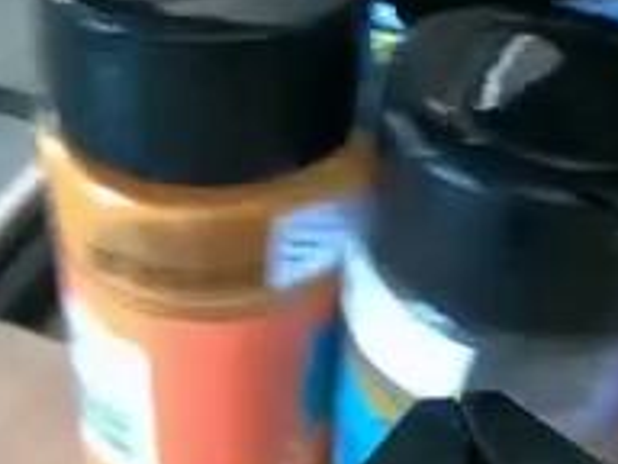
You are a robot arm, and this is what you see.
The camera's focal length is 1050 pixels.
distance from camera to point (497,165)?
11.7 cm.
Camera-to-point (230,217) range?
13.5 cm.
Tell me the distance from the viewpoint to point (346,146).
14.1 cm.
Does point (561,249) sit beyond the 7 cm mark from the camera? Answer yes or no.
Yes.
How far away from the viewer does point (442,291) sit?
12.6 cm.
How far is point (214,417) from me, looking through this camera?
15.8 cm.
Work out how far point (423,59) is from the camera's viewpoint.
13.1 cm.
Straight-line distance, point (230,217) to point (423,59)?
3.2 cm.
